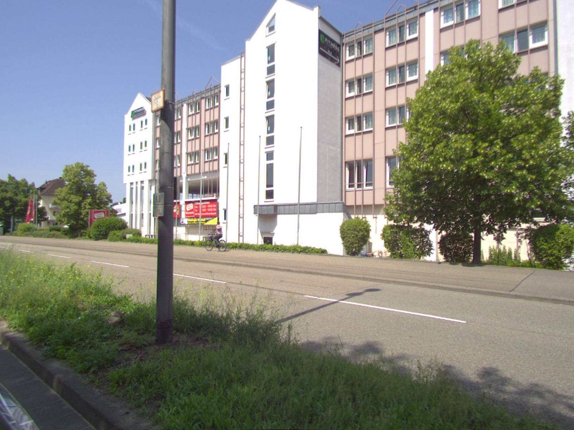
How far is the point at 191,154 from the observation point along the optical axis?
42.0 metres

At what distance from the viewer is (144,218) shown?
4755cm

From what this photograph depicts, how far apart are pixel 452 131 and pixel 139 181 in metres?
43.8

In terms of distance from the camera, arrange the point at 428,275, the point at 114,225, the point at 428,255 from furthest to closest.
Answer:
the point at 114,225
the point at 428,255
the point at 428,275

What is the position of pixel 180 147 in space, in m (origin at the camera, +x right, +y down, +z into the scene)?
(-12.95, -8.00, 43.30)

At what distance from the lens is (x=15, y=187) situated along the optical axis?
206 ft

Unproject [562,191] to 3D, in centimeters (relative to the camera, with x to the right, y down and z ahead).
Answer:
(967, -79, 1274)

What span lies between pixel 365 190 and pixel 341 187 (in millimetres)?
2083

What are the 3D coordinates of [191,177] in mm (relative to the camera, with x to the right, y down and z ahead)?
(-11335, -4269, 42251)

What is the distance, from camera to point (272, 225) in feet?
94.1

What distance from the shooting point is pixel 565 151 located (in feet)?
37.2

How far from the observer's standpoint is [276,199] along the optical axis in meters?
28.5

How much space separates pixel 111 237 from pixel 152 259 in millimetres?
19286

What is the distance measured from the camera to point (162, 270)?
1315 cm

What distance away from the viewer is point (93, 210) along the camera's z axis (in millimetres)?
42484

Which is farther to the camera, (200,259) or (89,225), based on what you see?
(89,225)

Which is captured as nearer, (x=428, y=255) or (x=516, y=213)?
(x=516, y=213)

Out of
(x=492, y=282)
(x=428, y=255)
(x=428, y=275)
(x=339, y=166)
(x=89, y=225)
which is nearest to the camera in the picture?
(x=492, y=282)

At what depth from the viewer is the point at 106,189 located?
147 feet

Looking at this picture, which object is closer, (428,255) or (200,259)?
(428,255)

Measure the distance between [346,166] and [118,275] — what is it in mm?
20508

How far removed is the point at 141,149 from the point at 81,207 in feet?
37.5

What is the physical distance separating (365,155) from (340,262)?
13.9 metres
